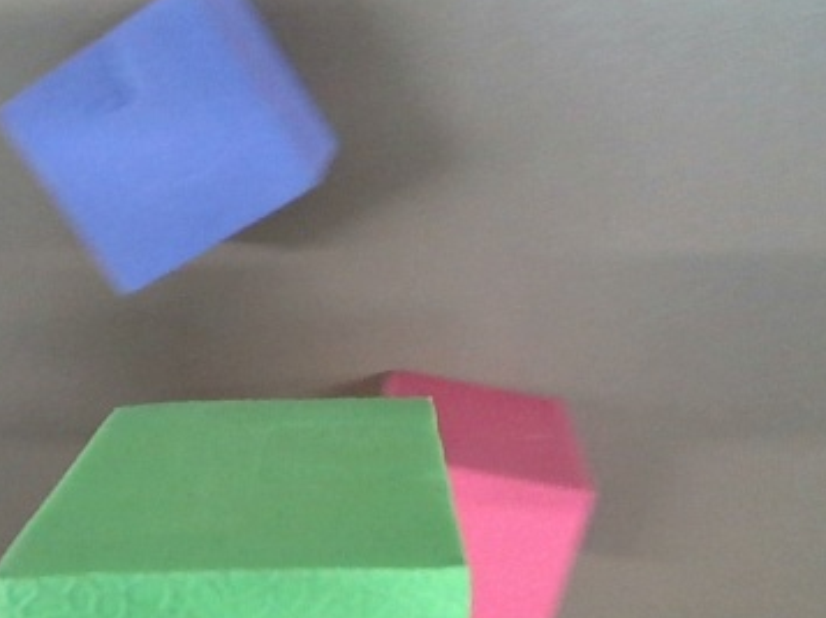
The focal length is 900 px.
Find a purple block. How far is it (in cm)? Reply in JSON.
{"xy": [174, 133], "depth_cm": 22.6}
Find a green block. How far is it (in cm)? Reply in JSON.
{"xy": [232, 607], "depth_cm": 11.0}
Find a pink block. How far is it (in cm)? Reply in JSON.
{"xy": [519, 480], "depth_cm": 25.7}
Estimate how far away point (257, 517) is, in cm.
12.3
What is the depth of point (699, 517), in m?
0.319
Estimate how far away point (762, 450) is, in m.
0.307
